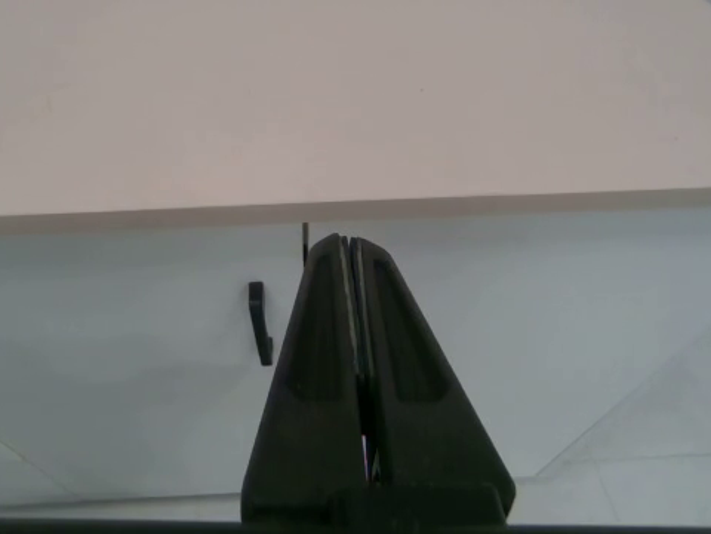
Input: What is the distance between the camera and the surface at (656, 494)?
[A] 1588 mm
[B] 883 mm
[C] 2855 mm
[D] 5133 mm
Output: B
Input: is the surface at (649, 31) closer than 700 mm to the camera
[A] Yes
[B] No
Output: A
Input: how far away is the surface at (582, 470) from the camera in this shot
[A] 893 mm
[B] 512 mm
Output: A
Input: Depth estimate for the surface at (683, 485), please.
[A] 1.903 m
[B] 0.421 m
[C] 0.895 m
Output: C
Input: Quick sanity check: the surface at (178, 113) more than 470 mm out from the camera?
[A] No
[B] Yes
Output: A
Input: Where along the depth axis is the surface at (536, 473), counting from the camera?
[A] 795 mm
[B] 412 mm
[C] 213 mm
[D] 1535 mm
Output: A
